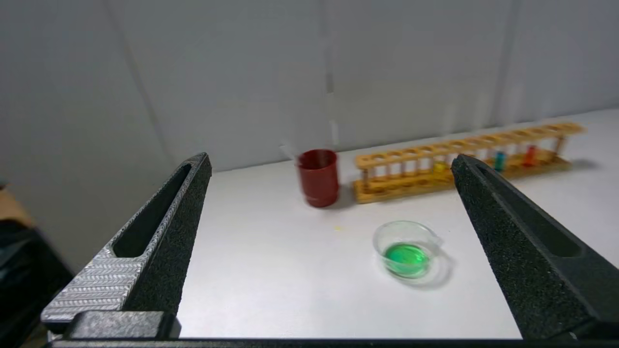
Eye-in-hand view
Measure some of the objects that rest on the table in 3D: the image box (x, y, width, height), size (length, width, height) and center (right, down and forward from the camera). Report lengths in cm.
- clear glass bowl: [373, 220, 69, 59]; [10.5, 9.5, 2.6]; [14.9, 10.3, 47.0] cm

